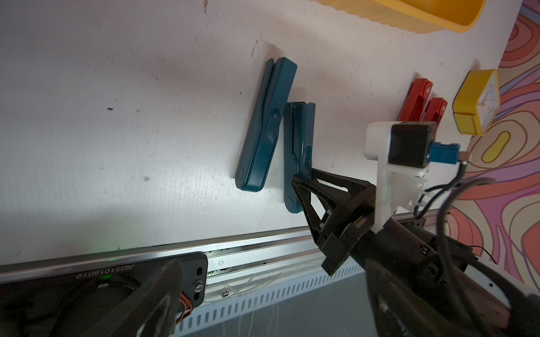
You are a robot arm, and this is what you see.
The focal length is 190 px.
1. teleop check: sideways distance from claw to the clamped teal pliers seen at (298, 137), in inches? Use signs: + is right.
+1.3
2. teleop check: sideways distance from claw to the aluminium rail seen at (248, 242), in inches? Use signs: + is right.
-1.2
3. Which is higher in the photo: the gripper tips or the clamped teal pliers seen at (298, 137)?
the clamped teal pliers seen at (298, 137)
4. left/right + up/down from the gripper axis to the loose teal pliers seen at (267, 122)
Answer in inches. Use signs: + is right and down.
-0.1, -1.4
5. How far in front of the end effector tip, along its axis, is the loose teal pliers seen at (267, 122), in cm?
13.6
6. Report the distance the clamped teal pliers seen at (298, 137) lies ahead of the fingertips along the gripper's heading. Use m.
0.157
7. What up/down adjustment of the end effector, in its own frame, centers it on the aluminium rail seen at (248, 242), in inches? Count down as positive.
+4.9
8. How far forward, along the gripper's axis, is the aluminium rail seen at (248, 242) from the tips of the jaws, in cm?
13.1
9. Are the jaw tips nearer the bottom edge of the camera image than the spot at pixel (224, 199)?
yes
